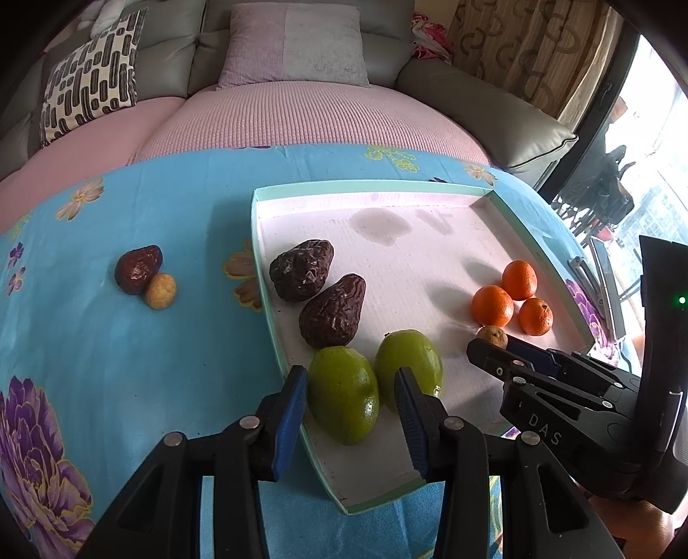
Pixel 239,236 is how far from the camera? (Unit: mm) Roughly 199 mm from the viewpoint.
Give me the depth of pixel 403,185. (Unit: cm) 23.8 cm.
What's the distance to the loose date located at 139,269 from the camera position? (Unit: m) About 0.143 m.
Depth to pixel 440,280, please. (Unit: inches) Around 8.3 in.
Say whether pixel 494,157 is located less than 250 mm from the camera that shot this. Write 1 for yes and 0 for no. 0
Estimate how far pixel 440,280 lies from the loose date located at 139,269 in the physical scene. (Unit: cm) Best guess: 23.6 cm.
